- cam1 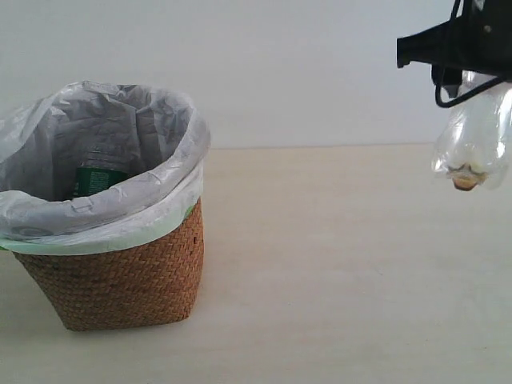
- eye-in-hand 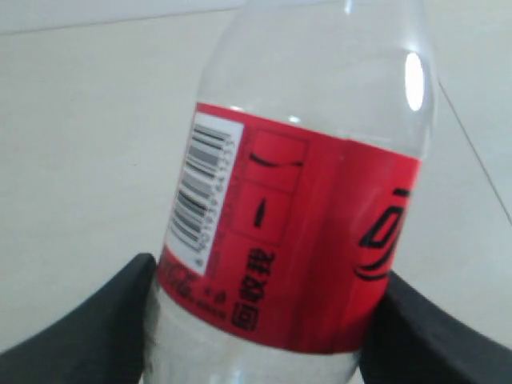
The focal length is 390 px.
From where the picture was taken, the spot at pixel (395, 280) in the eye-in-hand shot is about 10cm away.
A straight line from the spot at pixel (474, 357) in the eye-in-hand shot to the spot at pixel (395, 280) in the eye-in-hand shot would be 3cm long.
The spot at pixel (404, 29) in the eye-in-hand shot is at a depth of 47cm.
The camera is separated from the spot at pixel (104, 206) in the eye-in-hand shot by 40cm.
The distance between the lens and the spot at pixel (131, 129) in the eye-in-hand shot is 43cm.
